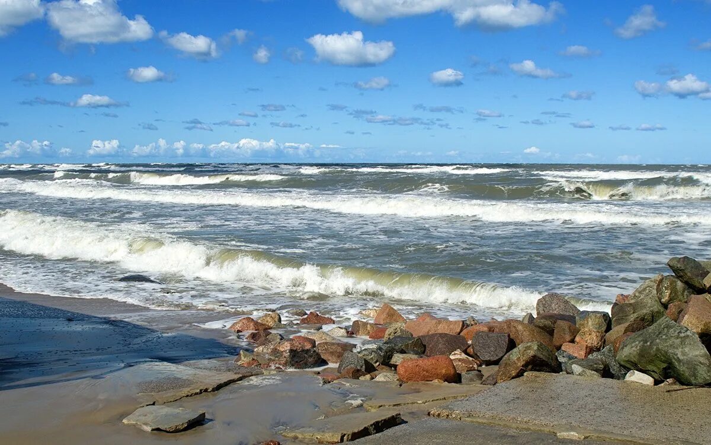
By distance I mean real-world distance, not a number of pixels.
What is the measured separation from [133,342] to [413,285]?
479 cm

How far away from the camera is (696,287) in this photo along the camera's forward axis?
6441mm

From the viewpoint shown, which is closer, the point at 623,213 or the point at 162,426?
the point at 162,426

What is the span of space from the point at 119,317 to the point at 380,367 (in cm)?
435

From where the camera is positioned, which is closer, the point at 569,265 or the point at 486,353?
the point at 486,353

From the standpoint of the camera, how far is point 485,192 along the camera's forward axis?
30703 mm

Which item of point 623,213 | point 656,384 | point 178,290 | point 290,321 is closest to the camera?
point 656,384

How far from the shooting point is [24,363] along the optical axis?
607cm

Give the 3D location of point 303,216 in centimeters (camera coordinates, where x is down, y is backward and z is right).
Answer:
(-19, -2050, -174)

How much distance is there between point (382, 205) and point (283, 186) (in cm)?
1616

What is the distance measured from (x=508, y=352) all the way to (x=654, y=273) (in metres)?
5.94

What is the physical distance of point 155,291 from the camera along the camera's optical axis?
35.0ft

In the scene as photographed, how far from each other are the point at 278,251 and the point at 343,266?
80.6 inches

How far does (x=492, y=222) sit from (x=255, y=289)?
9.92m

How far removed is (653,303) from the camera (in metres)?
6.41

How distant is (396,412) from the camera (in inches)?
172

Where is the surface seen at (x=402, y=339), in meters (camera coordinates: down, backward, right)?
(1.29, -6.82, 0.52)

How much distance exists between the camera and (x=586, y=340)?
20.1 ft

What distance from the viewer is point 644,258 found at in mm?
12203

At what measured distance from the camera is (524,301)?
9.26m

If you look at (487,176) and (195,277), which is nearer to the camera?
(195,277)

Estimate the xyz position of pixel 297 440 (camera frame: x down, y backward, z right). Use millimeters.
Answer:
(1426, -4047, -378)

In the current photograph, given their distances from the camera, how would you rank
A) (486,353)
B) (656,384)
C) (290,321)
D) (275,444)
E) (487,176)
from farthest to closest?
(487,176) > (290,321) > (486,353) > (656,384) > (275,444)
